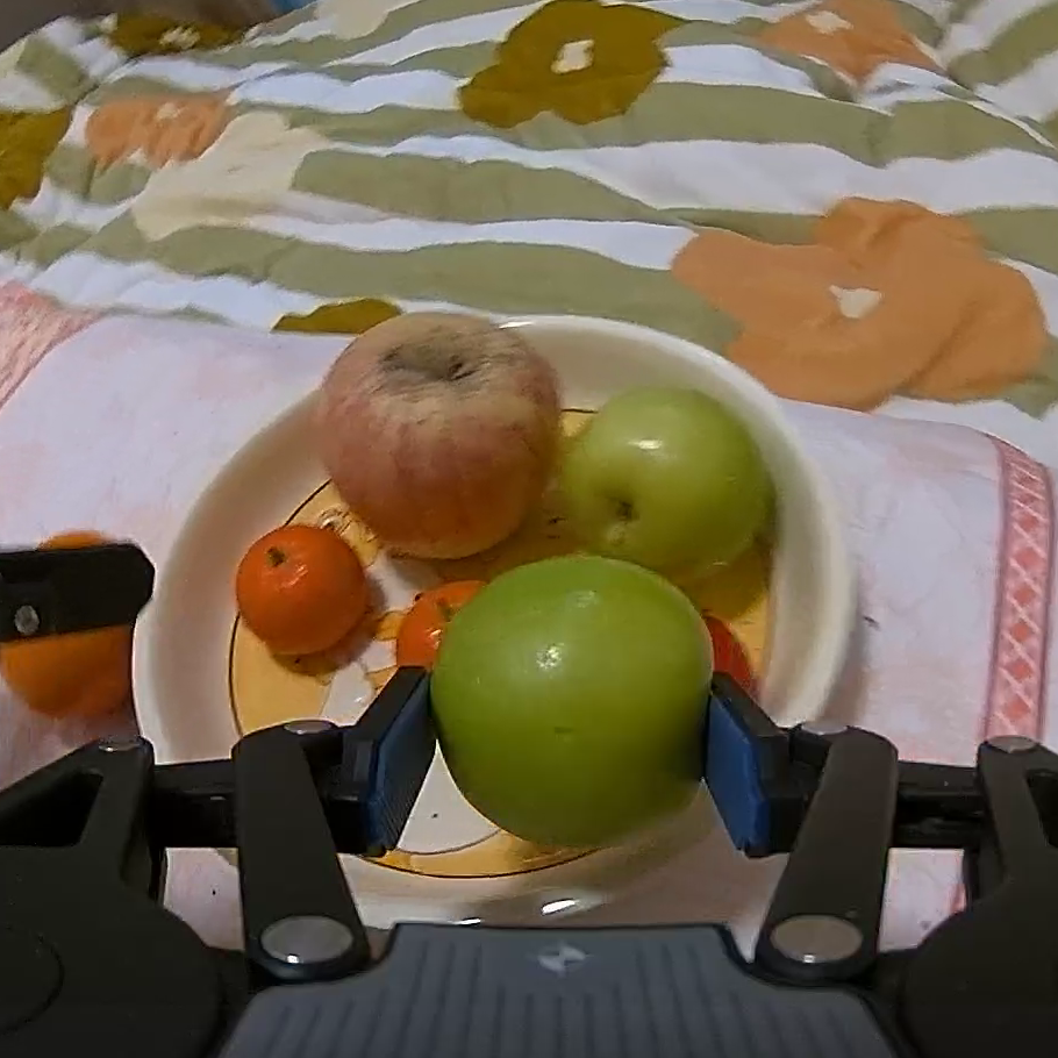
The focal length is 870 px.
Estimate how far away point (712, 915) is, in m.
0.187
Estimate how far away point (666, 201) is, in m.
0.715
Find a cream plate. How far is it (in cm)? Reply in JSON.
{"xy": [198, 559], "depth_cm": 25.5}
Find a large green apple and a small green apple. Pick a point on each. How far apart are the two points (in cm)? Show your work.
Large green apple: at (576, 693), depth ≈ 12.1 cm
Small green apple: at (669, 478), depth ≈ 21.5 cm
Gap across the image ≈ 4.0 cm
Depth gap = 21.5 - 12.1 = 9.4 cm
Straight-line distance = √(gap across the image² + depth gap²) = √(4.0² + 9.4²) = 10.2 cm
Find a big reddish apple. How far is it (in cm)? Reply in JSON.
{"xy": [442, 431], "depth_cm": 22.0}
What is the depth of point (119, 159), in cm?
98.1
